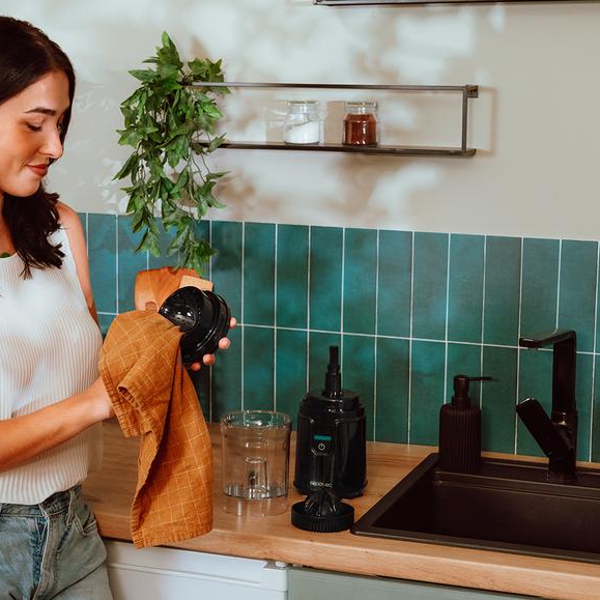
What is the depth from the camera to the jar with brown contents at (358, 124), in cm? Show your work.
Edges: (360, 101), (360, 147)
Actual span across the line of sight ~ 8.9 cm
Span in the image = 147 - 101 = 46 px
Focal length ~ 1070 px
Depth = focal length * actual span / span in the image = 1070 * 8.9 / 46 = 207.0 cm
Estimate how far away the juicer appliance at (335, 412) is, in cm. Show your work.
Edges: (337, 345), (331, 486)
Actual span across the line of sight ~ 25.3 cm
Span in the image = sqrt((337 - 331)**2 + (486 - 345)**2) = 141 px
Depth = focal length * actual span / span in the image = 1070 * 25.3 / 141 = 192.0 cm
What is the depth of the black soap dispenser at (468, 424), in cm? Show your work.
Edges: (469, 376), (455, 472)
Actual span across the line of sight ~ 18.9 cm
Span in the image = sqrt((469 - 455)**2 + (472 - 376)**2) = 97 px
Depth = focal length * actual span / span in the image = 1070 * 18.9 / 97 = 208.5 cm
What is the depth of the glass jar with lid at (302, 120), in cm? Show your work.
Edges: (302, 100), (302, 145)
Actual span across the line of sight ~ 8.9 cm
Span in the image = 145 - 100 = 45 px
Depth = focal length * actual span / span in the image = 1070 * 8.9 / 45 = 211.6 cm
